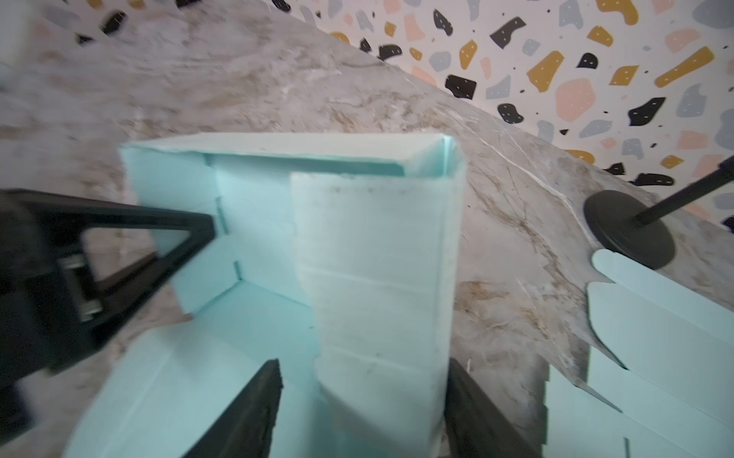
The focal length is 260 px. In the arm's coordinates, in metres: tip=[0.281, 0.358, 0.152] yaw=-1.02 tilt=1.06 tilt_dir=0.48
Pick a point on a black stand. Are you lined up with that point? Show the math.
Black stand: at (628, 228)
Going straight down, the gripper lands at: (337, 393)
Offset right in the picture ≈ 0.374 m
Offset up in the picture ≈ 0.171 m
Picture right, in the arm's axes = (cos(yaw), sin(yaw)) = (cos(-1.02), sin(-1.02)) = (0.523, -0.852)
Picture up, in the arm's axes = (-sin(yaw), cos(yaw)) = (0.852, 0.523)
Move = offset right × picture right + offset up × picture up = 0.374 × (0.523, -0.852) + 0.171 × (0.852, 0.523) = (0.341, -0.229) m
Target = tip + move = (0.281, 0.358) + (0.341, -0.229) = (0.622, 0.129) m
Length of the move = √(0.341² + (-0.229)²) = 0.411 m
Lined up (within 0.02 m)? 0.411 ≥ 0.02, so no
